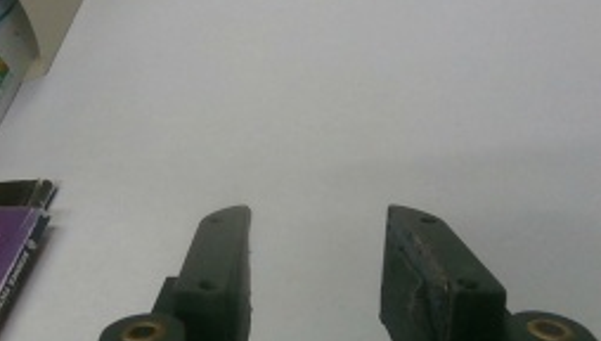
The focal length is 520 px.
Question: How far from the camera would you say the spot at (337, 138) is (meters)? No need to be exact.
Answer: The camera is 0.20 m from the spot at (337, 138).

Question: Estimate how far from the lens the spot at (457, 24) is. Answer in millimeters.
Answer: 214 mm from the camera.

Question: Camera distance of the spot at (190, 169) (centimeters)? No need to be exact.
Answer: Maybe 22 cm.

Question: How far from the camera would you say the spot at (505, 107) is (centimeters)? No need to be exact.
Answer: Maybe 18 cm.

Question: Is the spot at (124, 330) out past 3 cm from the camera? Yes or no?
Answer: Yes.

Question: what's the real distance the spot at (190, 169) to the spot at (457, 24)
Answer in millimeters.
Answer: I'd say 123 mm.

